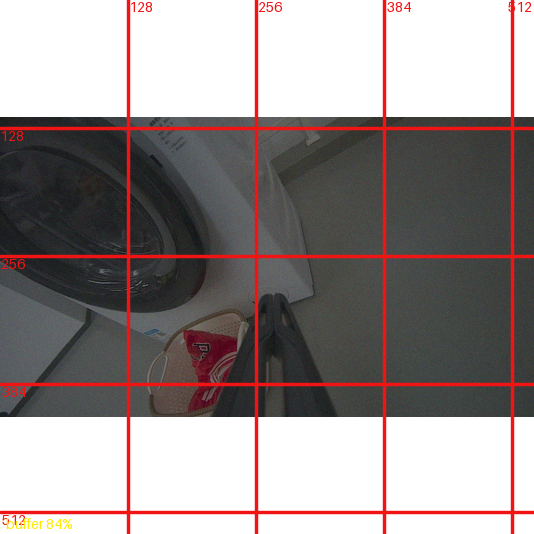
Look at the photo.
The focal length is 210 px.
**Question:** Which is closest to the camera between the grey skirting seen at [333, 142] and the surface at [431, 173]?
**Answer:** the surface at [431, 173]

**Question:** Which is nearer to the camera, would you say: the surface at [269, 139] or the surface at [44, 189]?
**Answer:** the surface at [44, 189]

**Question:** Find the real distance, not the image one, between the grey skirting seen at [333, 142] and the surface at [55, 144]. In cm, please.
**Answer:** around 89.0cm

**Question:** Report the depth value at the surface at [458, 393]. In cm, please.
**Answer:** around 28.2cm

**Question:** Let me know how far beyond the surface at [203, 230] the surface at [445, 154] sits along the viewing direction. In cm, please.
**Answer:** around 23.7cm

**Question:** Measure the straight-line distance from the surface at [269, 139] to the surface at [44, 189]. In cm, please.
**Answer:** around 85.3cm

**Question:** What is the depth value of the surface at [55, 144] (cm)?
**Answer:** around 24.6cm

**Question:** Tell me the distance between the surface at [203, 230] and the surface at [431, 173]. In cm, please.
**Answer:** around 65.1cm

